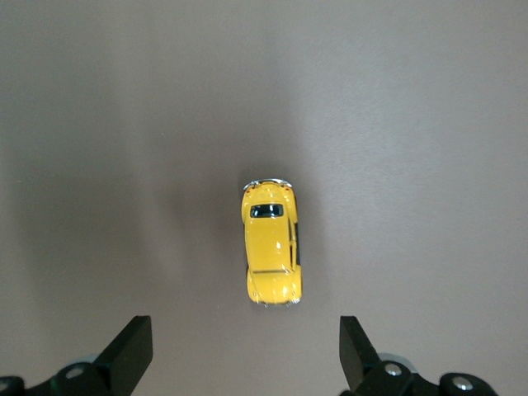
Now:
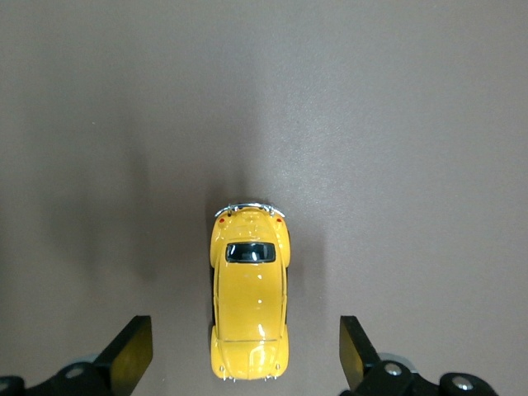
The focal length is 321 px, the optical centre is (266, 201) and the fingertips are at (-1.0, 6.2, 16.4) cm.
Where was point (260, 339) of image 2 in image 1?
[277, 270]
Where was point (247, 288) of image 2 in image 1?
[266, 235]
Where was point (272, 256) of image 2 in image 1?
[281, 213]
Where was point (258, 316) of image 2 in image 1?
[274, 254]
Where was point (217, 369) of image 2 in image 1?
[251, 293]
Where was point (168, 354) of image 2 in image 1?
[220, 288]
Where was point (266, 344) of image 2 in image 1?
[282, 275]
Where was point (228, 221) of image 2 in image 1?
[252, 192]
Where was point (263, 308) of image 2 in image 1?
[277, 248]
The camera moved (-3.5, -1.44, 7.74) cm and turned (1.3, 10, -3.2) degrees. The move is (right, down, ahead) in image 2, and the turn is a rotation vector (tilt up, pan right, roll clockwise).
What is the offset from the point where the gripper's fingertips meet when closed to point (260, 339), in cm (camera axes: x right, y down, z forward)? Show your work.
Same point in image 1: (277, 270)
Lens distortion: small
Corrected for the turn = (277, 270) rotated by (-1.3, -10, 3.2) degrees = (216, 277)
Shift in y = 277 - 339 = -62 px
Pixels from centre = 277 - 201 = 76 px
Depth = (focal length * move down - pixels from centre * move ahead) / shift = (321 * (-1.44) - 76 * 7.74) / (-62) = (-462.24 - 588.24) / (-62) = -1050.48 / (-62) = 16.9 cm
Right of the camera = (x - centre x) * depth / focal length = (260 - 266) * 16.9 / 321 = -0.3 cm
Down from the camera = (y - centre y) * depth / focal length = (339 - 201) * 16.9 / 321 = 7.3 cm
Offset = (right, down, depth) - fingertips = (-0.3, 7.3, 16.9) - (-1.0, 6.2, 16.4) = (0.7, 1.1, 0.5) cm
Between the fingers? maybe
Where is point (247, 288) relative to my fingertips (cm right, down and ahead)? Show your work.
Same point in image 1: (266, 235)
Lens distortion: small
Corrected for the turn = (266, 235) rotated by (-1.3, -10, 3.2) degrees = (207, 241)
Shift in y = 241 - 288 = -47 px
Pixels from centre = 241 - 201 = 40 px
Depth = (focal length * move down - pixels from centre * move ahead) / shift = (321 * (-1.44) - 40 * 7.74) / (-47) = (-462.24 - 309.6) / (-47) = -771.84 / (-47) = 16.4 cm
Right of the camera = (x - centre x) * depth / focal length = (247 - 266) * 16.4 / 321 = -1.0 cm
Down from the camera = (y - centre y) * depth / focal length = (288 - 201) * 16.4 / 321 = 4.4 cm
Offset = (right, down, depth) - fingertips = (-1.0, 4.4, 16.4) - (-1.0, 6.2, 16.4) = (0.0, -1.8, 0.0) cm
Between the fingers? maybe
